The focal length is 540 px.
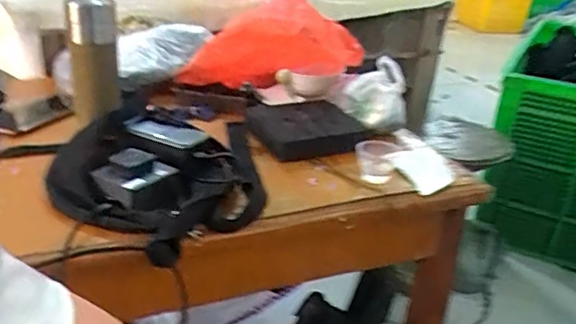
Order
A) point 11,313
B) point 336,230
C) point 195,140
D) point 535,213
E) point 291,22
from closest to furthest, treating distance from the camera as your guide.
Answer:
point 11,313
point 336,230
point 195,140
point 291,22
point 535,213

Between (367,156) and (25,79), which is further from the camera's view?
(25,79)

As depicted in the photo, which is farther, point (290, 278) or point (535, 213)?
point (535, 213)

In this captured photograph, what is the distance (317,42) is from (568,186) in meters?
0.900

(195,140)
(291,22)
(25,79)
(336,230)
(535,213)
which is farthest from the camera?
(535,213)

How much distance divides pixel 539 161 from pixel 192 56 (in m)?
0.975

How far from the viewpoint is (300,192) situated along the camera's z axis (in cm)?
68.2

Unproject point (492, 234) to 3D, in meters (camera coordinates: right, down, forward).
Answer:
(0.600, 0.214, 1.573)

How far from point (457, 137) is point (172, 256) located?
876 millimetres

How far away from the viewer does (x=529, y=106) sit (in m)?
1.373

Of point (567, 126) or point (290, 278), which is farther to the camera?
point (567, 126)

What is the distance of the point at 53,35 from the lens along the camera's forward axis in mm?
1116

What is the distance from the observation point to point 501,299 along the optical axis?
1352mm

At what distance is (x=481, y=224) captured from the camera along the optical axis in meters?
1.571

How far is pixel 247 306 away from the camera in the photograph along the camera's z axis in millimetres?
1157

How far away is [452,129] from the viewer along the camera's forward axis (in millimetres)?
1275

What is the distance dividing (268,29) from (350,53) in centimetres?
16.5

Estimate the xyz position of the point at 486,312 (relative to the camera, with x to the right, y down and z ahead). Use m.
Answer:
(0.489, 0.369, 1.318)

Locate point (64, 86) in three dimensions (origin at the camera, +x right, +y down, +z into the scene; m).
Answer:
(-0.395, -0.134, 0.947)

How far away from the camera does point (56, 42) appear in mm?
1105

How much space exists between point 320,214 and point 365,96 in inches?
12.42

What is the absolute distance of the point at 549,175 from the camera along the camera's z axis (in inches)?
56.90

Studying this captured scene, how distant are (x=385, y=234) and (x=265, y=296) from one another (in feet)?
1.748
